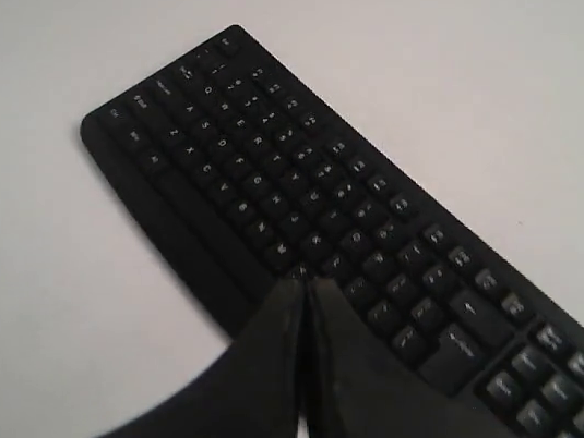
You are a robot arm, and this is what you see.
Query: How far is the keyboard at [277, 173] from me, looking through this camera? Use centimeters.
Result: 34.3 cm
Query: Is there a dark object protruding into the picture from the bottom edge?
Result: Yes, a dark object protrudes into the picture from the bottom edge.
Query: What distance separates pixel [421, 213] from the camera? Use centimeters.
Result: 32.7 cm
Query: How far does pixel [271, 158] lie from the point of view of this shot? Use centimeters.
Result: 34.9 cm
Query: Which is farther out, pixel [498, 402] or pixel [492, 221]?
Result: Pixel [492, 221]
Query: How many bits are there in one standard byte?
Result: Eight bits.
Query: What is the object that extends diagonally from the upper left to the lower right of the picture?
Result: It is a computer keyboard.
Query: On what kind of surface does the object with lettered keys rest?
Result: On a plain, pale surface.
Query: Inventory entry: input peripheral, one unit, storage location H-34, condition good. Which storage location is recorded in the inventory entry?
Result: The recorded storage location is H-34.
